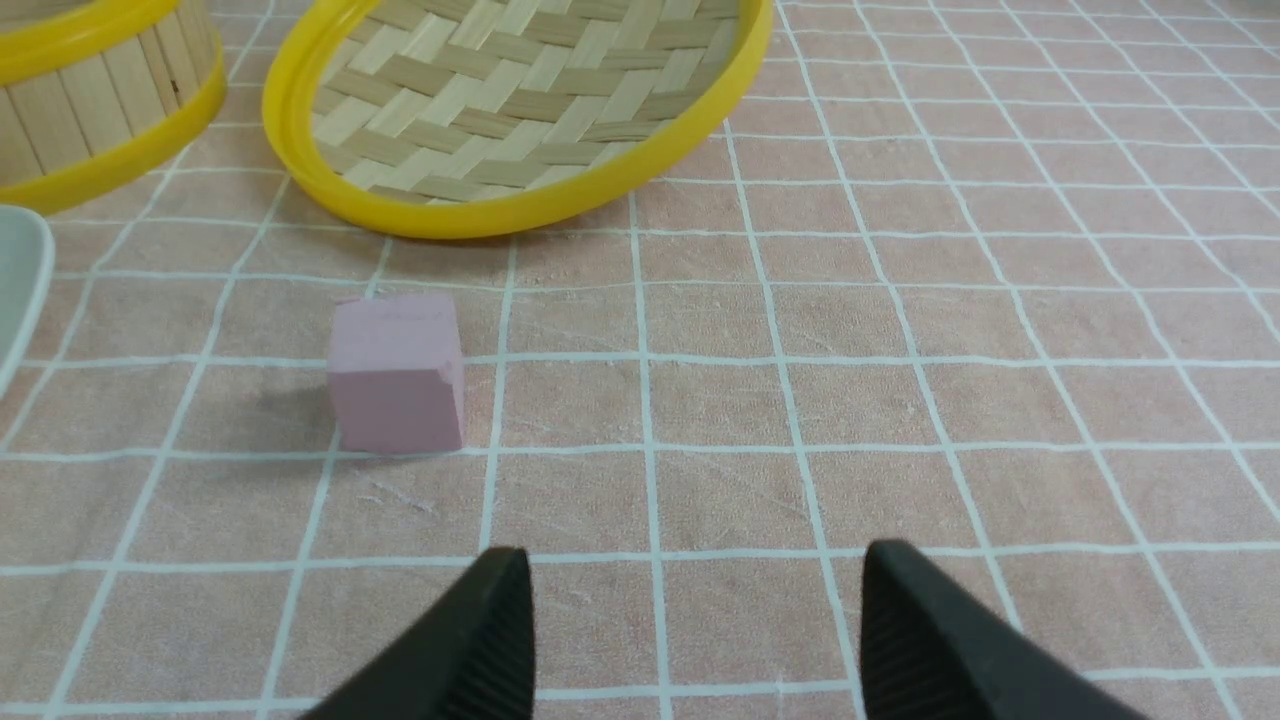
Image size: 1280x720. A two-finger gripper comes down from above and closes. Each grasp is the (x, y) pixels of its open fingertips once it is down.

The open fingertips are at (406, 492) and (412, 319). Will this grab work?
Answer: Yes

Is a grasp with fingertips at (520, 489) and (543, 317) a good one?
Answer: No

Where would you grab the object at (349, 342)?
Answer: [[309, 404], [499, 391]]

